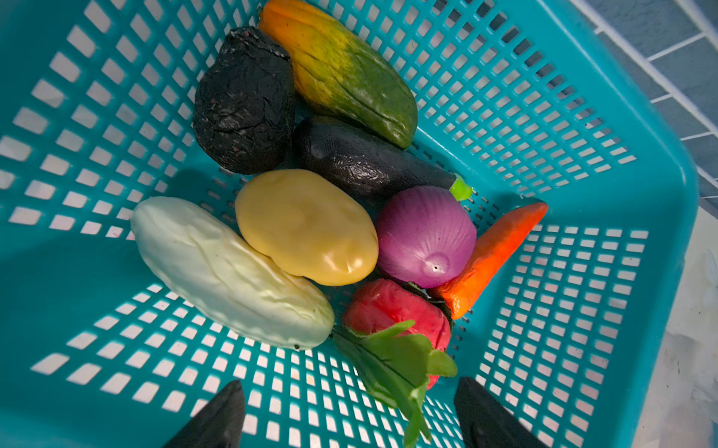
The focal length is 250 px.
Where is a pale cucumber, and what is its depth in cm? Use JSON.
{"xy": [229, 271], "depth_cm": 14.3}
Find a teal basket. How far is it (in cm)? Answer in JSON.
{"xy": [582, 271], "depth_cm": 20.8}
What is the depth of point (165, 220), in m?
0.138
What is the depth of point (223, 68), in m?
0.145
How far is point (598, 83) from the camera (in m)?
0.151
